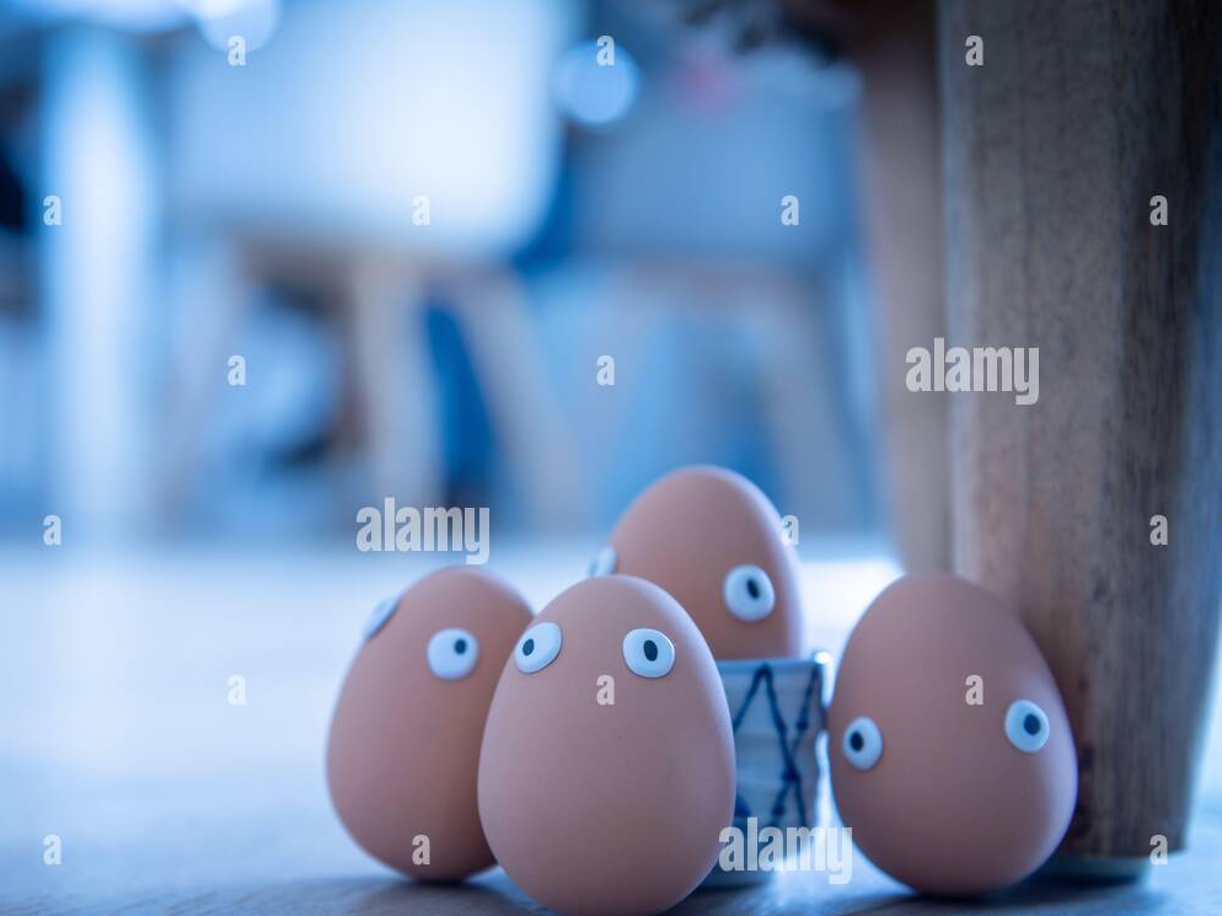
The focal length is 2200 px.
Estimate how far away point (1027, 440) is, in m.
0.386
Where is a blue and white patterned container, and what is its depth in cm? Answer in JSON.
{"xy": [775, 745], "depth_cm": 38.3}
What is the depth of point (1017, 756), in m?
0.375
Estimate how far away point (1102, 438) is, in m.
0.381
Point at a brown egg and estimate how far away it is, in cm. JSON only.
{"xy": [607, 755], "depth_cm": 36.4}
